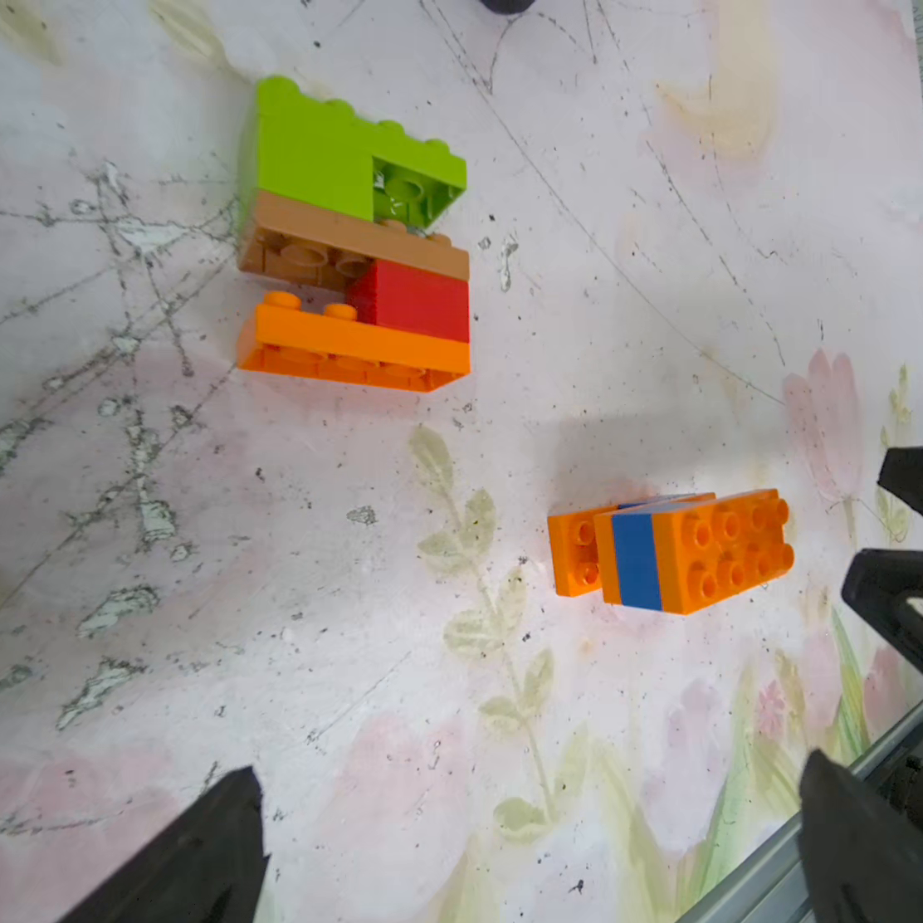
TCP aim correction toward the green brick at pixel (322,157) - 5.9 centimetres left; 9.4 centimetres up
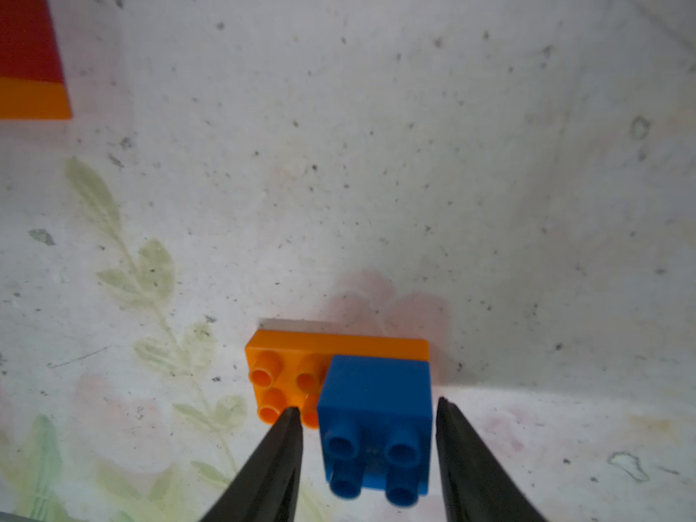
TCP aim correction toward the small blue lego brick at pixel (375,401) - 0.2 centimetres right; 1.5 centimetres up
